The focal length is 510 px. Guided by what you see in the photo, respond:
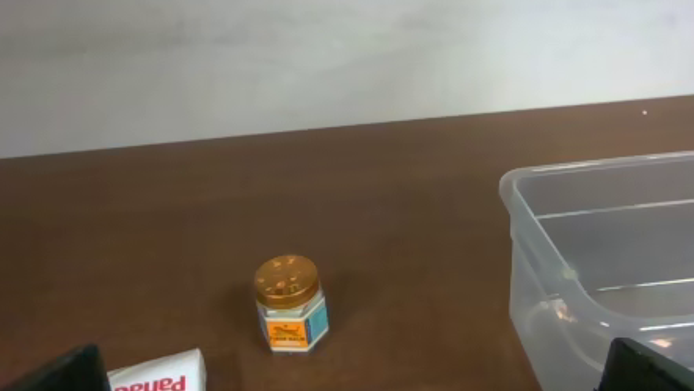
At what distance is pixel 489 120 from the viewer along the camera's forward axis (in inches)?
23.76

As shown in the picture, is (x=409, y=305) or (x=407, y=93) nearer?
(x=409, y=305)

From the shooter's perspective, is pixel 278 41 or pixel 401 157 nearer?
pixel 401 157

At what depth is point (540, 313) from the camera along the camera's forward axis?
25.4cm

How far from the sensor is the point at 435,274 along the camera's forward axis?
37.2 centimetres

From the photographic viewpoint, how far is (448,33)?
0.58m

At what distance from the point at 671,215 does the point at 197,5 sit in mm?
488

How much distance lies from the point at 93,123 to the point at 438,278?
1.518ft

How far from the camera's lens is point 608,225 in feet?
1.00

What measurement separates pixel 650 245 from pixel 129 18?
0.54m

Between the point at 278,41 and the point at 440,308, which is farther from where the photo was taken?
the point at 278,41

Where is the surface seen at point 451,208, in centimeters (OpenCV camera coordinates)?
(9.2, 1.1, 44.7)

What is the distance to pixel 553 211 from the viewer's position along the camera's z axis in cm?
29.9

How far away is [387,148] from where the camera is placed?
0.56m

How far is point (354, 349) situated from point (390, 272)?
7.7 centimetres

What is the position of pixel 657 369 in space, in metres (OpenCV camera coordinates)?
(0.049, 0.027, 0.078)

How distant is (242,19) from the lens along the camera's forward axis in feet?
1.84

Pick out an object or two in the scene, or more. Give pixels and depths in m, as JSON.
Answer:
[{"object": "plain white wall", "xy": [328, 14], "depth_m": 0.561}]
